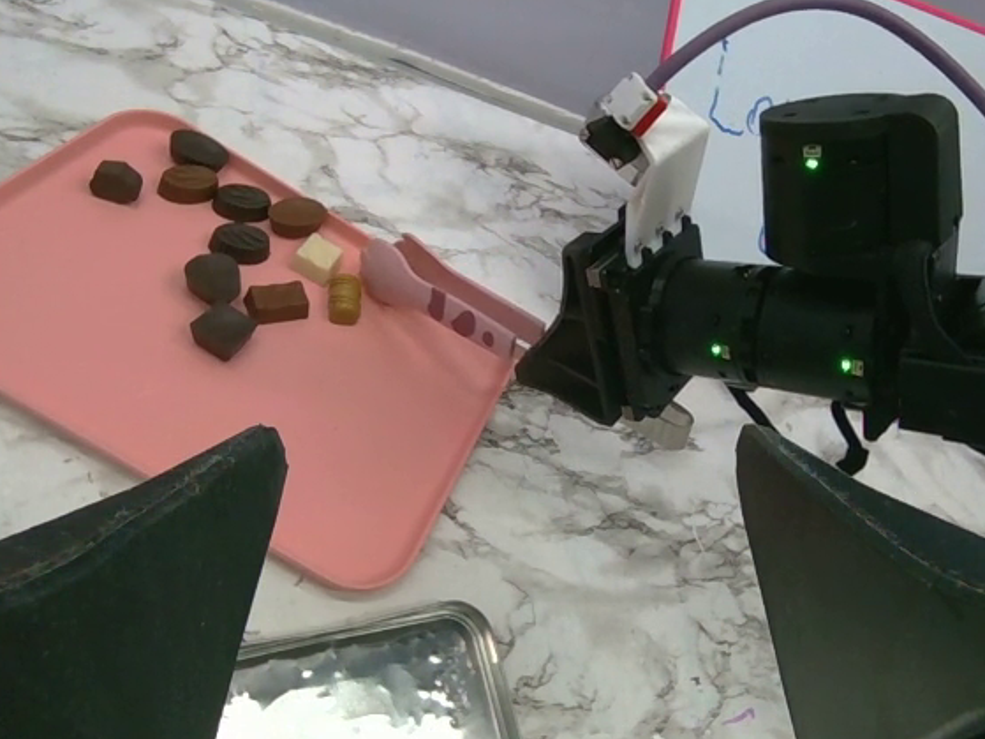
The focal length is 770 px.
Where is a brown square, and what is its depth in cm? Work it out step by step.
Pixel: (275, 300)
Endpoints: (245, 307), (306, 299)
Size in pixels = sqrt((306 - 245)^2 + (307 - 299)^2) = 62 px
Physical size ≈ 3.5 cm
Depth = focal length * physical size / size in pixels = 770 * 3.5 / 62 = 43.5 cm
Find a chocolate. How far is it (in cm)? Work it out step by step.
Pixel: (238, 240)
Endpoints: (211, 233), (268, 252)
Size in pixels = sqrt((268 - 211)^2 + (252 - 233)^2) = 60 px
Physical size ≈ 3.5 cm
Depth = focal length * physical size / size in pixels = 770 * 3.5 / 60 = 44.9 cm
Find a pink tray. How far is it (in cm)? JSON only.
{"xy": [30, 291], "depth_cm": 40.8}
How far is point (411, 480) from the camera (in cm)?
44.5
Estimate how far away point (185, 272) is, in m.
0.440
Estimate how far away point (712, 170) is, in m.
0.550
